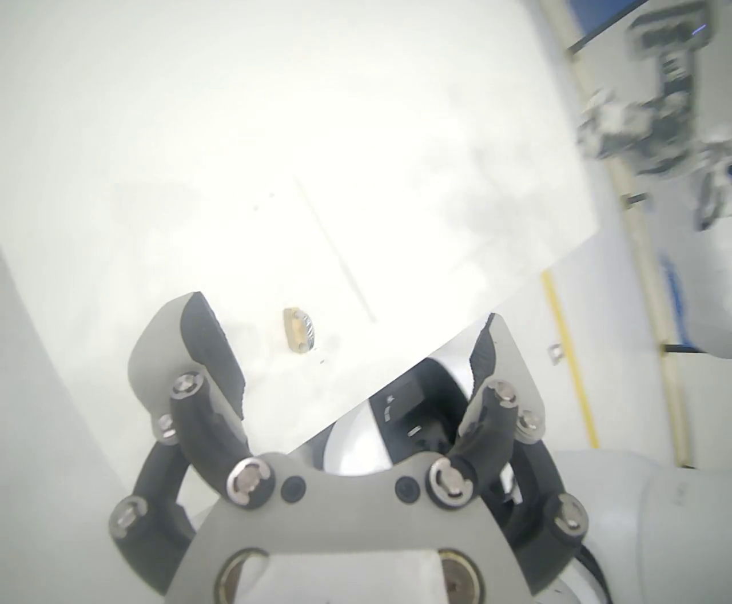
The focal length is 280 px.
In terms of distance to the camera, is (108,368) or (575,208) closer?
(108,368)

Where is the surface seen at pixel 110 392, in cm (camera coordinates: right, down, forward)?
(-20.2, 7.4, 21.5)

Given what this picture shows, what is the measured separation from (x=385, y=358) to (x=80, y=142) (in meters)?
0.363

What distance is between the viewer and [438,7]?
17.11 inches

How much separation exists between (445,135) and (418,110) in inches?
2.24

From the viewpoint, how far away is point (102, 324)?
21.5 centimetres

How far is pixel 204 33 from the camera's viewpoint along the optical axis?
26.1cm

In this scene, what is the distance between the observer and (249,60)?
282mm

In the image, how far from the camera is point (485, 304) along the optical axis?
0.432 metres

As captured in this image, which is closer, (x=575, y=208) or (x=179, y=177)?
(x=179, y=177)

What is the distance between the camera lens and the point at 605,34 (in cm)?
189.5

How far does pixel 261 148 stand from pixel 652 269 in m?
3.516

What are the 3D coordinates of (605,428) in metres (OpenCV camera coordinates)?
(1.768, 0.890, 1.809)

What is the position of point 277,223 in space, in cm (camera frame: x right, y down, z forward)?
(-8.1, -8.2, 28.6)

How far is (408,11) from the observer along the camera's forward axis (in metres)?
0.400

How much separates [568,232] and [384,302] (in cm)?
51.9

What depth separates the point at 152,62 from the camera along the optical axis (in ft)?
0.781

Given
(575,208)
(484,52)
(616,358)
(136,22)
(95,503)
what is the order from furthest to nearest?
(616,358) > (575,208) > (484,52) > (136,22) > (95,503)

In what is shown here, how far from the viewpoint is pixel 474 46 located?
471mm

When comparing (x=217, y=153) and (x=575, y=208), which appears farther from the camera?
(x=575, y=208)

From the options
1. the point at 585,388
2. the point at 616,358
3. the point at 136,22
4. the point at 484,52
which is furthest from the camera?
the point at 616,358

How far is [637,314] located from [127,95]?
11.354 ft

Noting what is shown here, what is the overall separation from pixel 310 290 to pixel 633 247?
11.236ft
